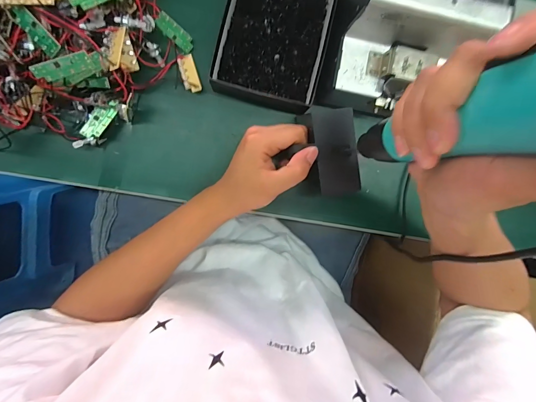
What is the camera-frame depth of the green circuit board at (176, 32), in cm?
36.2
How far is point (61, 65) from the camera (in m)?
0.284
